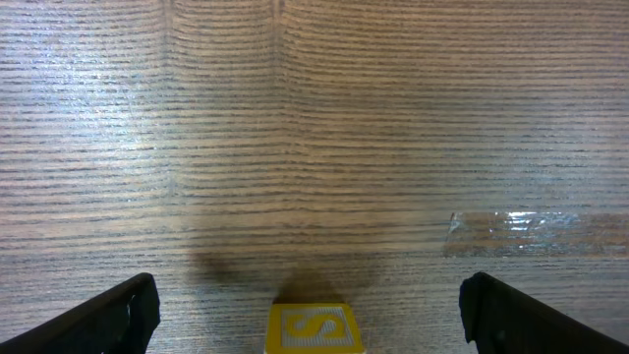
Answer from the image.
<question>For this image, determine the depth of the spot at pixel (524, 121). Give it in centimeters.</question>
<answer>12.0cm.</answer>
<question>Report the depth value at the yellow cube near (314, 329). Give it in centimeters.</question>
<answer>10.2cm.</answer>
<question>Give me the depth of the spot at pixel (369, 83). Give it in centimeters.</question>
<answer>11.4cm.</answer>
<question>what is distance of the spot at pixel (98, 88) to the camera
Give it in centimeters.</question>
<answer>10.7cm.</answer>
<question>How far is the spot at pixel (348, 239) from me, looking through this camera, in centimeters?</question>
<answer>11.8cm.</answer>
<question>In this picture, how far from the camera is the spot at pixel (548, 281), in centimeters?</question>
<answer>12.6cm.</answer>
<question>I'd like the distance from the camera to the spot at pixel (120, 297). Give it in centimeters.</question>
<answer>7.7cm.</answer>
<question>For the log: distance between the spot at pixel (548, 281) and the yellow cube near (314, 329), in centimeters?</question>
<answer>9.8cm.</answer>
